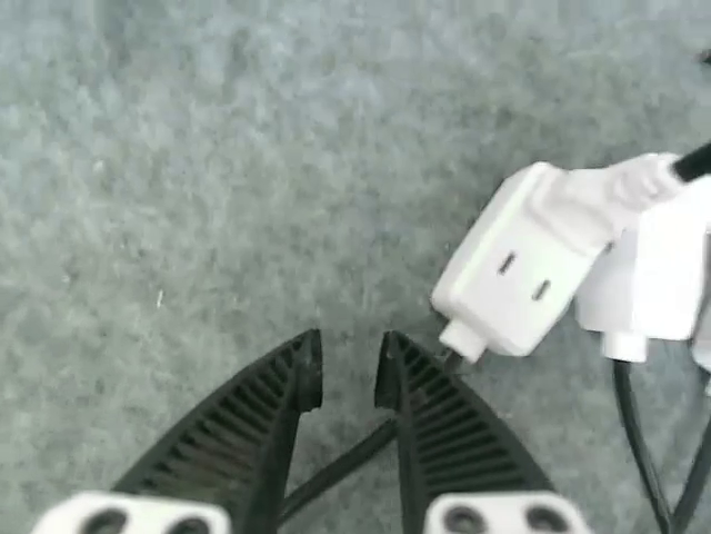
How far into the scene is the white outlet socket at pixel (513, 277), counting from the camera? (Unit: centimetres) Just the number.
13.4

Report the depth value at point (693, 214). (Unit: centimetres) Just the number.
13.8

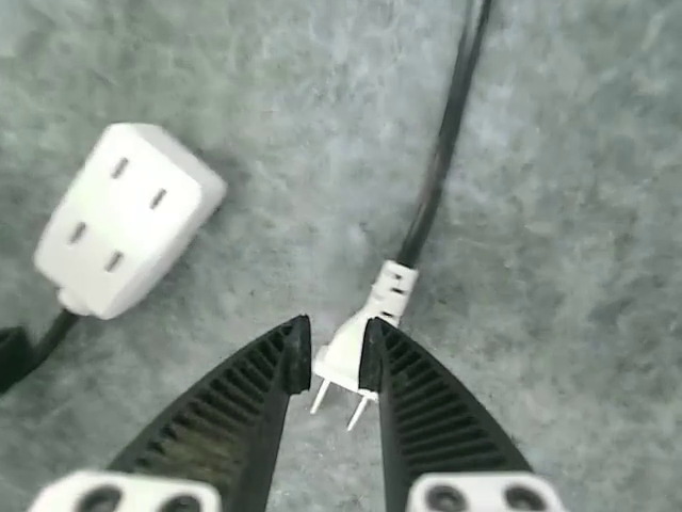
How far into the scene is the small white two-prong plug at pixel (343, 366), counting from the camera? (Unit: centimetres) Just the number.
14.3

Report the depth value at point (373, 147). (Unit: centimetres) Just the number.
14.0

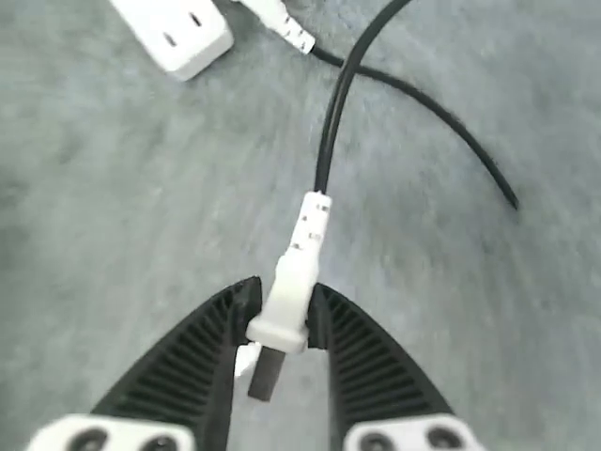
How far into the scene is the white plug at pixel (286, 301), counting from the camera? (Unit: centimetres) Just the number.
11.9

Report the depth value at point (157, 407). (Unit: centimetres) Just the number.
8.1

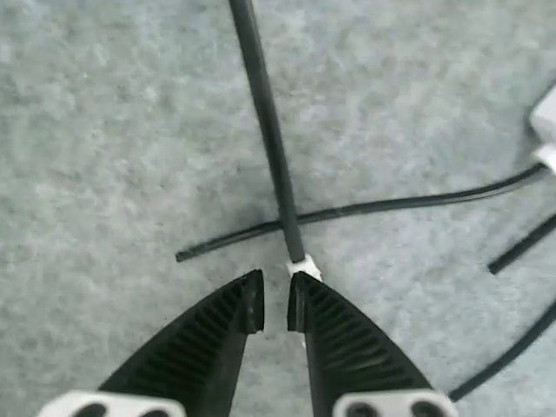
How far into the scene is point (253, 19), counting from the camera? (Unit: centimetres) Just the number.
10.4

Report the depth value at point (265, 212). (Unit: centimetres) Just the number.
14.1

